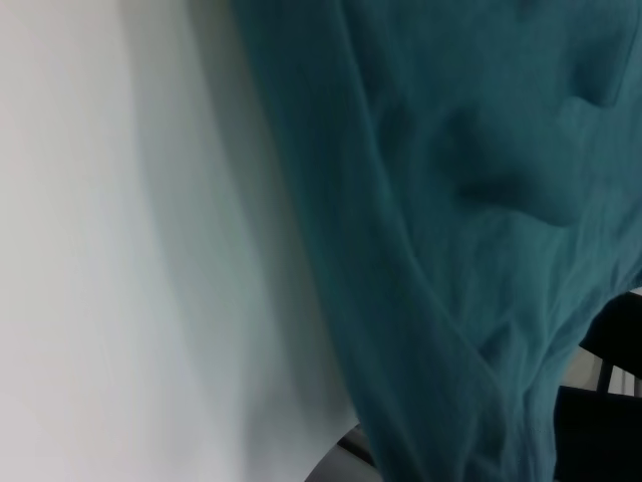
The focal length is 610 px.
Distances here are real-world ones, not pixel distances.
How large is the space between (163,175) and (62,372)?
0.07 m

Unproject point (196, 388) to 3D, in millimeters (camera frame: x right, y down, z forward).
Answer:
(-44, 54, 230)

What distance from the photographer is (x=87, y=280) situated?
0.624ft

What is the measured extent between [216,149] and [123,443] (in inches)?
4.20

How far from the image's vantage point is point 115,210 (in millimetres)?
192

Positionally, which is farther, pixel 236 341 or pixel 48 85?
pixel 236 341

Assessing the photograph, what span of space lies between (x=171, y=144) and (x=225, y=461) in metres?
0.13

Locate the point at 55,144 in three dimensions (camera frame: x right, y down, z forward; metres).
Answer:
(-0.073, -0.028, 0.175)

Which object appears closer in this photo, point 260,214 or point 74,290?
point 74,290

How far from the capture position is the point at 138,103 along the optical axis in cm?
19.0

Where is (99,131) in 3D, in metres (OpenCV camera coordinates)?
(-0.064, -0.034, 0.183)

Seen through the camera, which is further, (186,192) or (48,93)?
(186,192)

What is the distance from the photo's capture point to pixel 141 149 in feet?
0.64

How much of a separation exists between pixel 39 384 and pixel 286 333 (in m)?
0.10

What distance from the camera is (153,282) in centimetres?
20.7

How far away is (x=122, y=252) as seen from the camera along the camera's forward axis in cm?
19.7

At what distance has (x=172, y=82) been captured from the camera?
197 millimetres

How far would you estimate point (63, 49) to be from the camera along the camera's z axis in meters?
0.17

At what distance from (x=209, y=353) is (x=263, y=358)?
0.03m

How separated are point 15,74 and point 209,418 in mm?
140

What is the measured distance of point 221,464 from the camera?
24.8 centimetres
